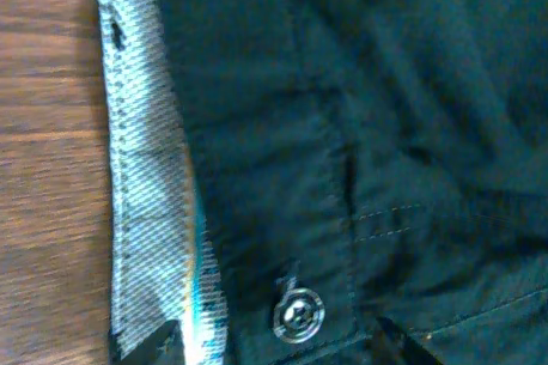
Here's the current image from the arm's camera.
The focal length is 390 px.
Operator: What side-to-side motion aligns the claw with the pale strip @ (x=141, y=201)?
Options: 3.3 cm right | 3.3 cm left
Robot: 3.3 cm left
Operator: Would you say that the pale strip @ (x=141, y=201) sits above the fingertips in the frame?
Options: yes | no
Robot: yes
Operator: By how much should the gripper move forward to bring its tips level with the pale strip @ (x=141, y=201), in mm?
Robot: 13 mm.
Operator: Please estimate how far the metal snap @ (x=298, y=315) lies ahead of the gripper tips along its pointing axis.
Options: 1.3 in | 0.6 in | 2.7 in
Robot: 0.6 in
